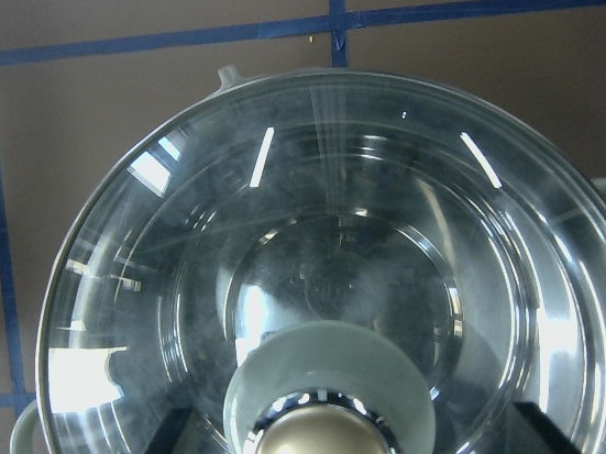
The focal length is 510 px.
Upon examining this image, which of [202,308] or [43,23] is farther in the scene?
[43,23]

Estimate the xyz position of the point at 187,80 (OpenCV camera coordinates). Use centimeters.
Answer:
(-7.5, -9.5, 33.1)

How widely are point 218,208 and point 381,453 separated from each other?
5.92 inches

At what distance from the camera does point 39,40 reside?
34.1cm

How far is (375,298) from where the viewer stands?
0.289 metres

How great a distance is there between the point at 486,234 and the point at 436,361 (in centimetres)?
8.2

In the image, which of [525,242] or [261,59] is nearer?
[525,242]

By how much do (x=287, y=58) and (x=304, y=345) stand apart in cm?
21.5

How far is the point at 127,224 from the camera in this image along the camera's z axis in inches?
8.57

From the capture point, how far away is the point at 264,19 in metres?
0.321

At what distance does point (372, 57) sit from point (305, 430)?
0.796ft

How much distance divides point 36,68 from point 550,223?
0.328m

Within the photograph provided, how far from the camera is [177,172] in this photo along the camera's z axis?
0.222 m

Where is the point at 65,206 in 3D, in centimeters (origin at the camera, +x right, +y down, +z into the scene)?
(-16.1, -1.4, 34.8)

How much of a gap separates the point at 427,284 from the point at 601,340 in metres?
0.102

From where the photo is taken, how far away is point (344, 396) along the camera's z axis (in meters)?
0.143

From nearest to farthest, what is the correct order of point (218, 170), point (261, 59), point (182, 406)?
point (218, 170)
point (182, 406)
point (261, 59)

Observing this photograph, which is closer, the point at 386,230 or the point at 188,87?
the point at 386,230

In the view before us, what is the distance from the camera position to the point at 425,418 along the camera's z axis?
0.161 metres

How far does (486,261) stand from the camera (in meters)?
0.257

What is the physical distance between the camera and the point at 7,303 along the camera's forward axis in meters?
0.360

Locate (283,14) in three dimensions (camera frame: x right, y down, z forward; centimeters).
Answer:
(-1.2, -13.4, 32.0)

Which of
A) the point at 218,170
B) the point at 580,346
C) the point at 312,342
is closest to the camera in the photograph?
the point at 312,342
